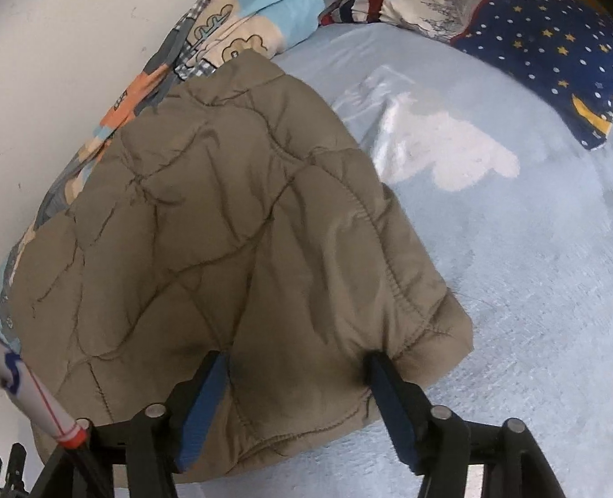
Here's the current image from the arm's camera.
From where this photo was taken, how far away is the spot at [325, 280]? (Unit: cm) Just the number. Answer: 11.3
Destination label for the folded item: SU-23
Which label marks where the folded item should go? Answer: The folded item should go to SU-23.
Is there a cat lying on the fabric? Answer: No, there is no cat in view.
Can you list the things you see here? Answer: Brown quilted fabric, light blue sheet, patterned fabrics, black gripper, red-and-white stick-like object
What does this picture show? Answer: A brown quilted piece of fabric lies on a light blue sheet with a white cloud-like shape, with patterned fabrics behind it and black gripper fingers in front.
